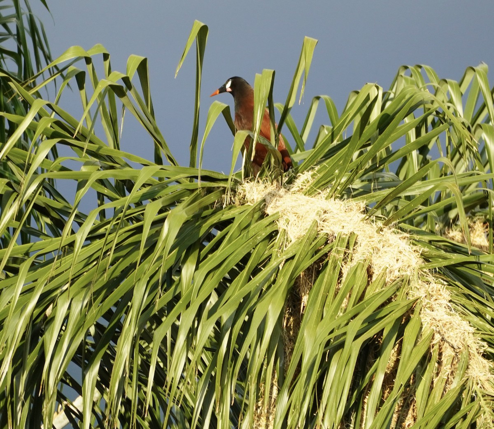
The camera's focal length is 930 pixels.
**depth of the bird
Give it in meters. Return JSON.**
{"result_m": 2.96}

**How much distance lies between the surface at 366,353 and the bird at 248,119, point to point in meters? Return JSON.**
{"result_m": 1.07}

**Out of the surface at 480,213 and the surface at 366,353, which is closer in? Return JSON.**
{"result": "surface at 366,353"}

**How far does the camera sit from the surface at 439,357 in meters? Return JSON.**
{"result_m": 2.05}

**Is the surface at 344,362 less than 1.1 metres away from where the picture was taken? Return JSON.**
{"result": false}

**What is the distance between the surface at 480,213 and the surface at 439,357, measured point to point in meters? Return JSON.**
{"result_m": 0.88}

